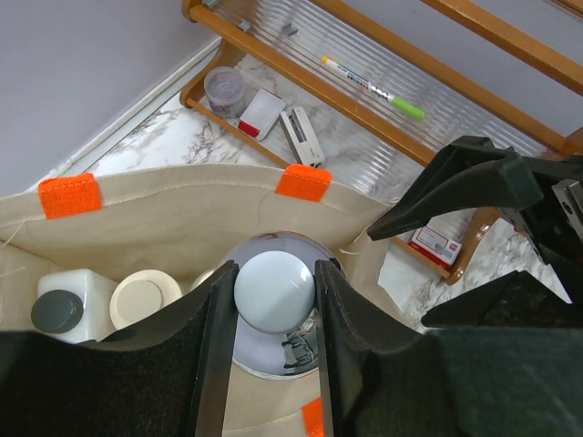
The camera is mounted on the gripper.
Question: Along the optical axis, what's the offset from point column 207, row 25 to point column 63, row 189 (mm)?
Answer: -184 millimetres.

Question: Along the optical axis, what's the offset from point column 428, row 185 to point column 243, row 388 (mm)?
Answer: 79 millimetres.

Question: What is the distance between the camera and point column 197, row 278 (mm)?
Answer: 462 millimetres.

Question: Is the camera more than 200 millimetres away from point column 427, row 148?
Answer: Yes.

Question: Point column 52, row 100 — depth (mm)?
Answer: 447 millimetres.

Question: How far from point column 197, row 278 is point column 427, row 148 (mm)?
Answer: 326 millimetres.

